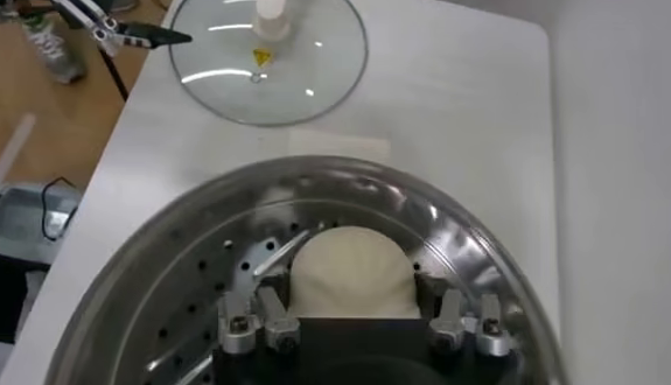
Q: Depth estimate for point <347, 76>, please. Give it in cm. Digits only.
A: 54.6
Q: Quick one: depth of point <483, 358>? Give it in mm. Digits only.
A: 143
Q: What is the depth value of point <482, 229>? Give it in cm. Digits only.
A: 25.5
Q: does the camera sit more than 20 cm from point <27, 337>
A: yep
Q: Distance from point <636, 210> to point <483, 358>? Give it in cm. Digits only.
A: 35.5
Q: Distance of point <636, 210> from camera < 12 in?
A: nope
